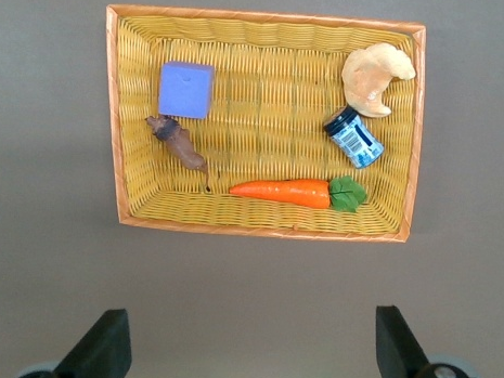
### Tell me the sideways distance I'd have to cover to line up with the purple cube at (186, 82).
left: 10.4 cm

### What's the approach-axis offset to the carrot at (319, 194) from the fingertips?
41.5 cm

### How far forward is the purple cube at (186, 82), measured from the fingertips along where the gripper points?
37.6 cm

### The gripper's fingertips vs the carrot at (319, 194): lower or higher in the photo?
lower

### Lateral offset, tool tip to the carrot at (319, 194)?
right: 6.6 cm

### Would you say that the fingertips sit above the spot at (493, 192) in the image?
no

